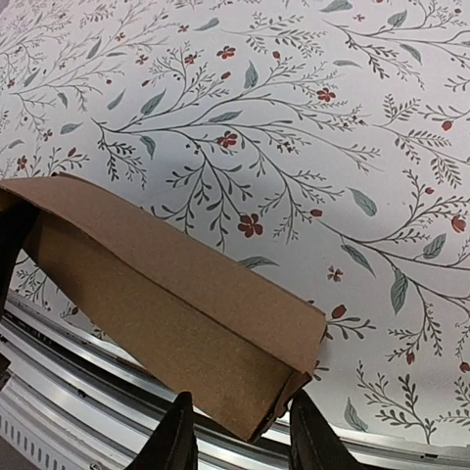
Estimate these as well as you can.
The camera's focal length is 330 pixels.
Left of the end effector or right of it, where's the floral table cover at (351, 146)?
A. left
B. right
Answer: B. right
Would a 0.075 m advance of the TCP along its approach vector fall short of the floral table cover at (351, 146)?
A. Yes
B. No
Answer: A. Yes
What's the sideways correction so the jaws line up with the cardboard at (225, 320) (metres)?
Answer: left by 0.004 m
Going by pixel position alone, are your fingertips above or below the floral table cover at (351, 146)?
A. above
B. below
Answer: B. below
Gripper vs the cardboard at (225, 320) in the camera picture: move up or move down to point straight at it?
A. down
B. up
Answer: B. up
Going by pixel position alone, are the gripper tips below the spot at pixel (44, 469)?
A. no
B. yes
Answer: A. no
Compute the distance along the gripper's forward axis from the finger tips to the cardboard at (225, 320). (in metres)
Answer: 0.013 m
